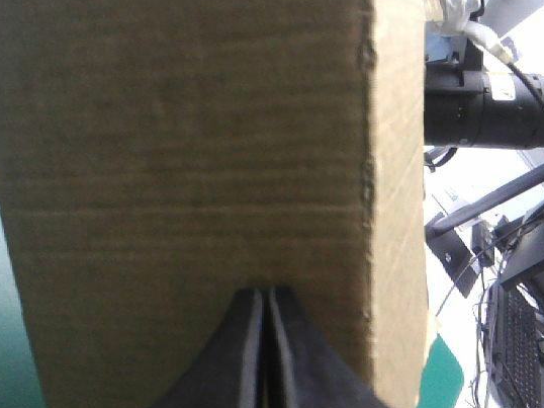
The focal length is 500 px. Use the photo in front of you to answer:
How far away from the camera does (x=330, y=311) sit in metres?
0.12

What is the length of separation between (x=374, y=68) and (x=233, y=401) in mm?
66

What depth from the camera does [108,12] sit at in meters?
0.10

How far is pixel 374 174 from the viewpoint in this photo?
0.10 m

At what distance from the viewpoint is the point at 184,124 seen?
108mm

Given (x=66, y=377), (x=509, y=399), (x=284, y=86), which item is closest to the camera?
(x=284, y=86)

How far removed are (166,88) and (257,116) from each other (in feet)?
0.07

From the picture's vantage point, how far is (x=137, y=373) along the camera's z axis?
0.13 m

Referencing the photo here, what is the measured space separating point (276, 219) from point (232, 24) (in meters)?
0.04

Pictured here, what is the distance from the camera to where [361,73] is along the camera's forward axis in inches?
3.84

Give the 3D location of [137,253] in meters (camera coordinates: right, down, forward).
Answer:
(-0.033, 0.012, 0.122)

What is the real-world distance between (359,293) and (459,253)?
3.226 ft

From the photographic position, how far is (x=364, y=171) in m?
0.10

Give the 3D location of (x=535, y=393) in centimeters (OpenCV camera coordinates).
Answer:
(43.8, 31.5, 85.9)

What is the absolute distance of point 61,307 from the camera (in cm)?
13.3

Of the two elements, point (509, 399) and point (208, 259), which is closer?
point (208, 259)

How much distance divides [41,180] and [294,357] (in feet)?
0.25

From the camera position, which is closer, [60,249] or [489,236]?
[60,249]

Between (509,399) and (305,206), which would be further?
(509,399)

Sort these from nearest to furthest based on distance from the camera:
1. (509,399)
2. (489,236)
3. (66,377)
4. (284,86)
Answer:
(284,86) → (66,377) → (509,399) → (489,236)

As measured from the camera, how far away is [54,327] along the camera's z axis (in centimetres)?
13.6

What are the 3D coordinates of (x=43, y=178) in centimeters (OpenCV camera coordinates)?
(-5.5, -0.6, 12.1)

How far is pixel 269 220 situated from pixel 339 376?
0.133 ft
